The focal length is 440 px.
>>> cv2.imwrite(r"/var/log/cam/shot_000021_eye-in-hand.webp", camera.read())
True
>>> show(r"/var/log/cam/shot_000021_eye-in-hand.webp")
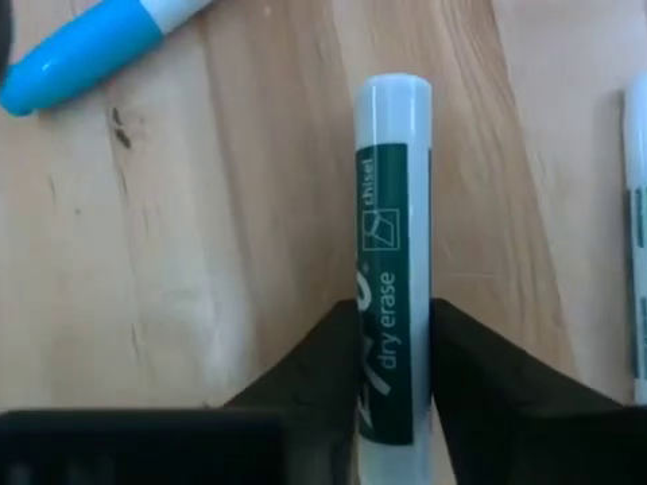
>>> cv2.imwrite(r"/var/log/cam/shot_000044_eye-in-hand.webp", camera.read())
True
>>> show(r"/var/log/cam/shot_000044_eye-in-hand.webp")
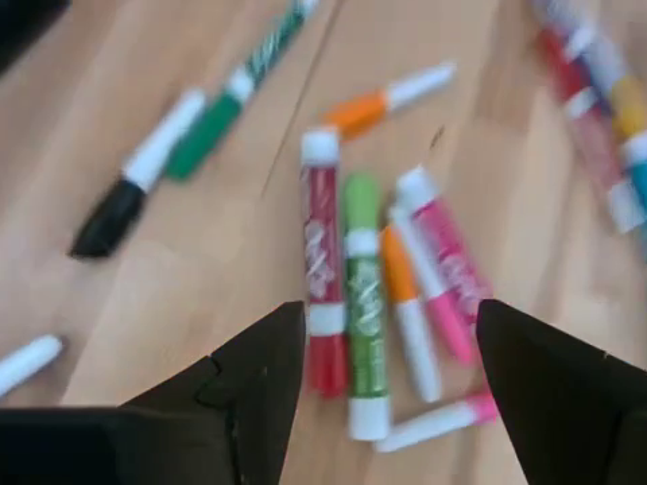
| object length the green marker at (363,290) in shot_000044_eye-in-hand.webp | 0.13m. |
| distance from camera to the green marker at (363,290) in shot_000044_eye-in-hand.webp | 0.20m. |
